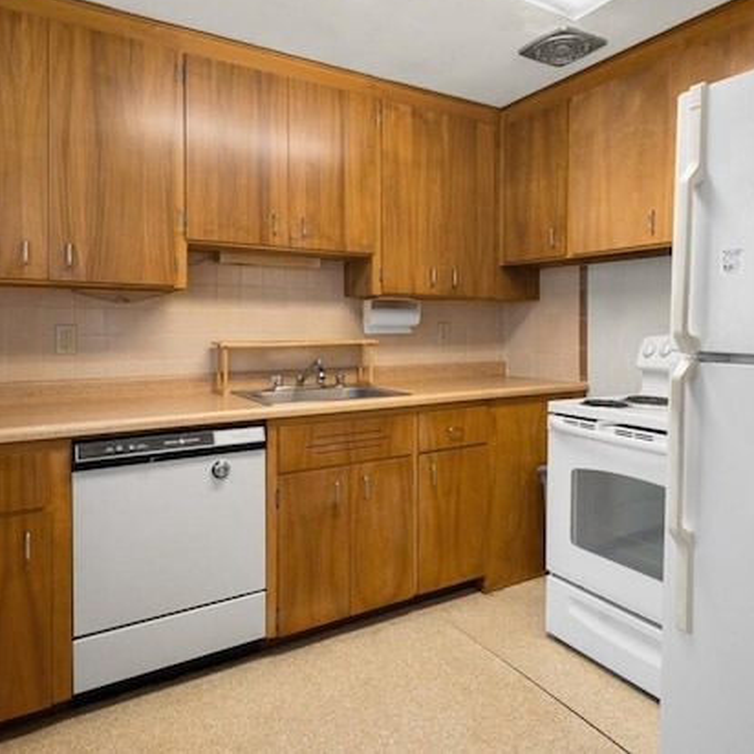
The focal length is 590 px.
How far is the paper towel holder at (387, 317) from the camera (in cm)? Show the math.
Opposite edges: (361, 317), (421, 317)
True size ≈ 30.7 cm
Apparent size = 421 - 361 = 60 px
Distance = focal length · true size / apparent size = 590 · 30.7 / 60 = 301.9 cm
